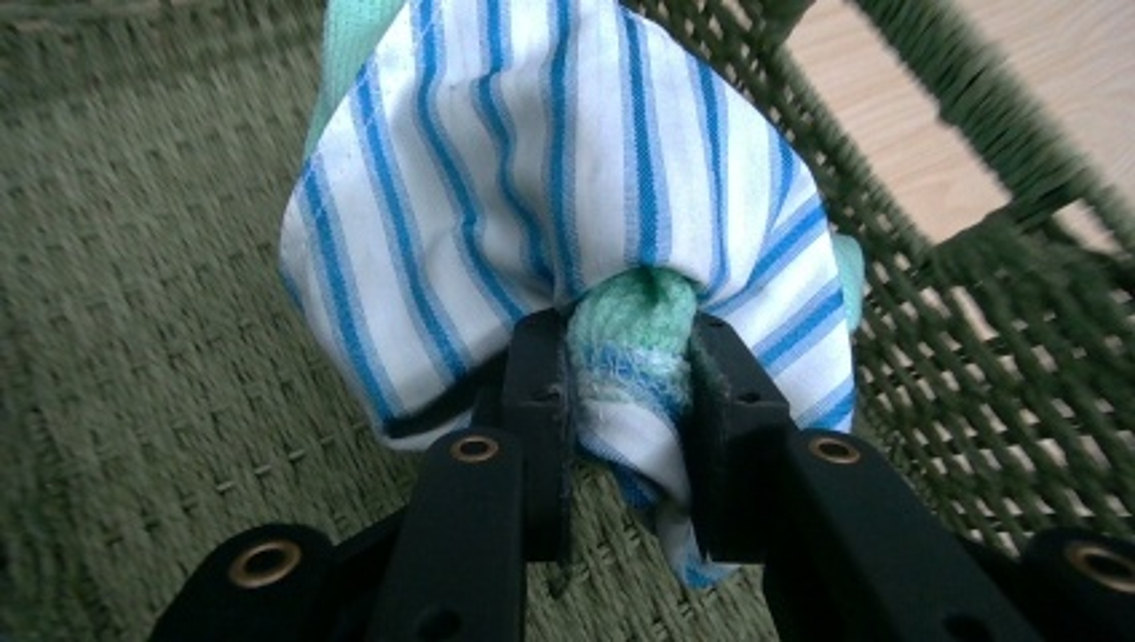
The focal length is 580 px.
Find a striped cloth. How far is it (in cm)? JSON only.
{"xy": [542, 156], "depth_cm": 9.4}
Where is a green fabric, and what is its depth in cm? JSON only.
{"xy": [186, 434], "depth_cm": 18.2}
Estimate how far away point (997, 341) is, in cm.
16.5
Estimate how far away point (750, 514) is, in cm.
7.9
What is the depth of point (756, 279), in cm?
10.4
